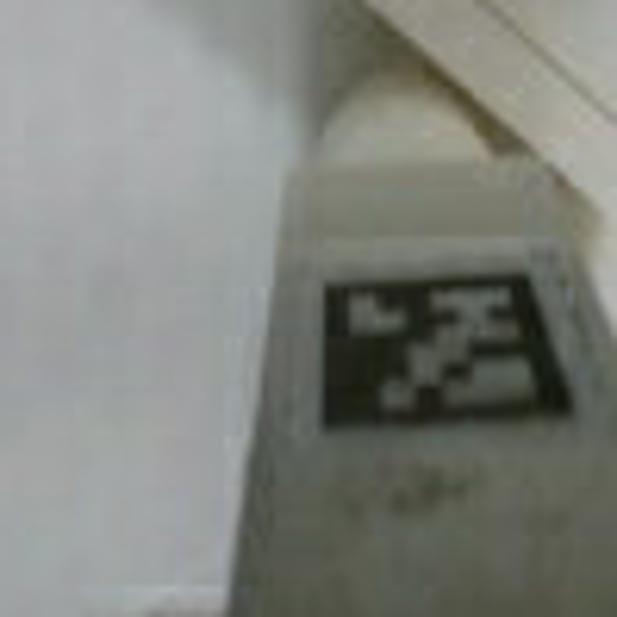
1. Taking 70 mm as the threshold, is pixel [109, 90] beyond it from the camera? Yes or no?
yes
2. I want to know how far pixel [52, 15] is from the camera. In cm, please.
15.1 cm
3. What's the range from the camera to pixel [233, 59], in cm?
15.0 cm
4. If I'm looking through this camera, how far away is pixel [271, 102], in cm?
15.1 cm
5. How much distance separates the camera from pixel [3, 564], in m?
0.162 m
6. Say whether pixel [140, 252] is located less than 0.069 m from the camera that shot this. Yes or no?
no
